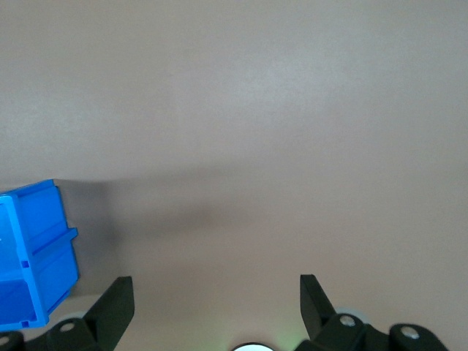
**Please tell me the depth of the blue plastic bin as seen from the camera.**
514 mm

